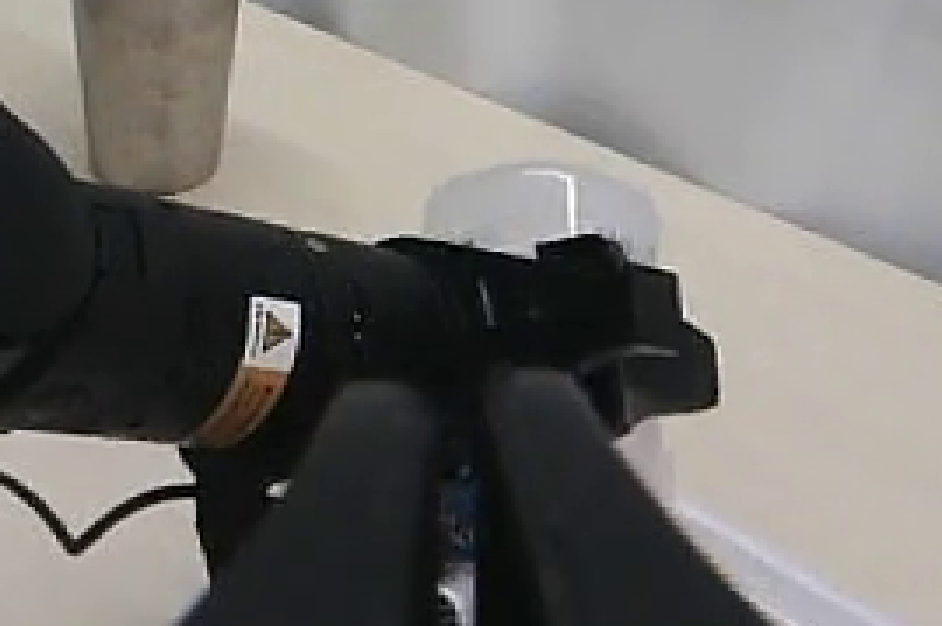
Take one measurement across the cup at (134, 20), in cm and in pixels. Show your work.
Actual span ≈ 7.2 cm
Opposite edges: (75, 20), (236, 20)
Span in pixels = 236 − 75 = 161 px
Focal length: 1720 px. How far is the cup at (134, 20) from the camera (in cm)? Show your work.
Distance = focal length × actual span / span in pixels = 1720 × 7.2 / 161 = 76.9 cm
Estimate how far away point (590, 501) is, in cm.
9.5
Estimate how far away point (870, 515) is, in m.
0.68
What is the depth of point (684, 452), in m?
0.70
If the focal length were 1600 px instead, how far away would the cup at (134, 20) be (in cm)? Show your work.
Distance = focal length × actual span / span in pixels = 1600 × 7.2 / 161 = 71.6 cm
